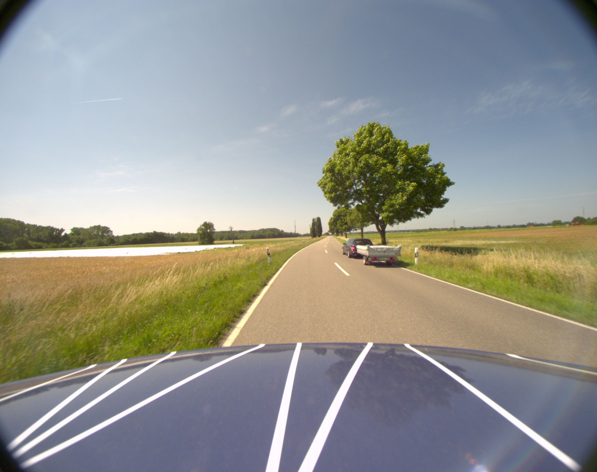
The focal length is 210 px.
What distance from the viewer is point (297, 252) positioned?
69.6 ft

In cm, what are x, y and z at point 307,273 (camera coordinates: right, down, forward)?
(34, 159, 947)

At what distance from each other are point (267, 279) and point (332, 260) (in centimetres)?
776

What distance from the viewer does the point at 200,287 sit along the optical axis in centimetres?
674

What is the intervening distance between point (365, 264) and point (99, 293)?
39.3 feet

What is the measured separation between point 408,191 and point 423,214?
2.62 metres

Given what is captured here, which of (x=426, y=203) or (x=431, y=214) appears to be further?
(x=431, y=214)

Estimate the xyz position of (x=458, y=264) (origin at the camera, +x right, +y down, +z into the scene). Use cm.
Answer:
(726, 119, 959)

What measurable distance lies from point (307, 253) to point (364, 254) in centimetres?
971

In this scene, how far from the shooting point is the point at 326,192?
65.0ft

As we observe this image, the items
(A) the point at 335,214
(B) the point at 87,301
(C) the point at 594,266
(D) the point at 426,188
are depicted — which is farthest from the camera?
(A) the point at 335,214

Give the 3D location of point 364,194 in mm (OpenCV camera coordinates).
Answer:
(6121, -4123, 19808)

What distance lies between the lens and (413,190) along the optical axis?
16151 mm

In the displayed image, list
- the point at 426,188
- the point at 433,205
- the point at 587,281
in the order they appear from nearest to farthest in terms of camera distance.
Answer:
the point at 587,281, the point at 426,188, the point at 433,205

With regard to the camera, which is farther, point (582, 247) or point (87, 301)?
point (582, 247)

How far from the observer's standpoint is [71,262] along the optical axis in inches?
1030

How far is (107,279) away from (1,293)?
12.9ft

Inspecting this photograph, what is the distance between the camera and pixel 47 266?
22340mm

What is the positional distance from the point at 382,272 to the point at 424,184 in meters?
12.3

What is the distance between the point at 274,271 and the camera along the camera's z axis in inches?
353

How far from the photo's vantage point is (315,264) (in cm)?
1244

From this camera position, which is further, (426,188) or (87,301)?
(426,188)

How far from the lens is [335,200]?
19.4 metres
